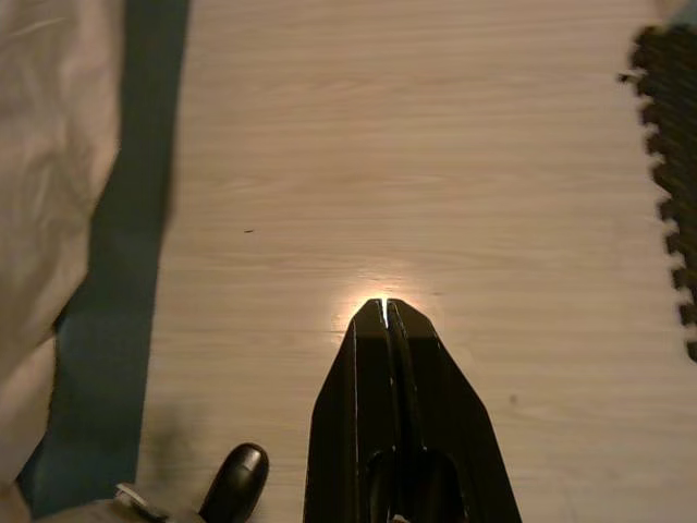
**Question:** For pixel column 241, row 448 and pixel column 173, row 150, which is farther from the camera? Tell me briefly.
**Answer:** Looks like pixel column 173, row 150.

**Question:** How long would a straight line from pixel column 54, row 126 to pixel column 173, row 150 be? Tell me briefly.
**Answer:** Somewhere around 330 millimetres.

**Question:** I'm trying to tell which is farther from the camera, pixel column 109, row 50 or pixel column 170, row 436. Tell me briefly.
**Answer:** It's pixel column 170, row 436.

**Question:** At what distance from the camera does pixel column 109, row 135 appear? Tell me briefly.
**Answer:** Maybe 561 millimetres.

